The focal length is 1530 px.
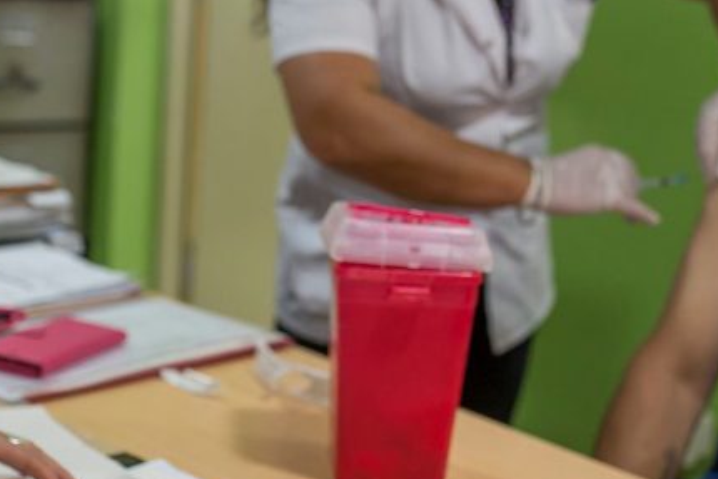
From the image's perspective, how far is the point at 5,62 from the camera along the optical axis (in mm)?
3553

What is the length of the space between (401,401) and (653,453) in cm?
63

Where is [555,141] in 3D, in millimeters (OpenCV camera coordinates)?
(379, -191, 2990)

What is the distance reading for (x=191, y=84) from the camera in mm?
3752

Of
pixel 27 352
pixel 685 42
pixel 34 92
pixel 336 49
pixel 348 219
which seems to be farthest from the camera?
pixel 34 92

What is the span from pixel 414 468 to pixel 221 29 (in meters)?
2.35

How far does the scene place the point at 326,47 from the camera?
204 cm

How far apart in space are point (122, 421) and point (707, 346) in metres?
0.78

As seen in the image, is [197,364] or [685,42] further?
[685,42]

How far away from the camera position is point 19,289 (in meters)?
2.07

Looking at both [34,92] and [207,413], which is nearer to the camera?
[207,413]

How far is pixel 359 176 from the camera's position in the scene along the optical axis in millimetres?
2064

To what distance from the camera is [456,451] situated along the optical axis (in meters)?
1.63

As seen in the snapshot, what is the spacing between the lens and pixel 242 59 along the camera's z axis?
3.71 metres

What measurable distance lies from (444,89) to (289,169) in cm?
28

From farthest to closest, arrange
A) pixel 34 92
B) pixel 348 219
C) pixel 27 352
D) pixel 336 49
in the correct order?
pixel 34 92, pixel 336 49, pixel 27 352, pixel 348 219

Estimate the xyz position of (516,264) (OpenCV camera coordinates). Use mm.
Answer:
(234, 37, 2290)

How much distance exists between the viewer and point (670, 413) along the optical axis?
1982 millimetres

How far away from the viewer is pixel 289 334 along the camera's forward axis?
7.53 ft

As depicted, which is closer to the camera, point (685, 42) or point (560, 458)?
point (560, 458)

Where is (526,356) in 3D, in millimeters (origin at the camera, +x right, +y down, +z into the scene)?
(261, 182, 2402)

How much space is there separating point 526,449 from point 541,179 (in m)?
0.56

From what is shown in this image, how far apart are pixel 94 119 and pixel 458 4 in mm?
1844
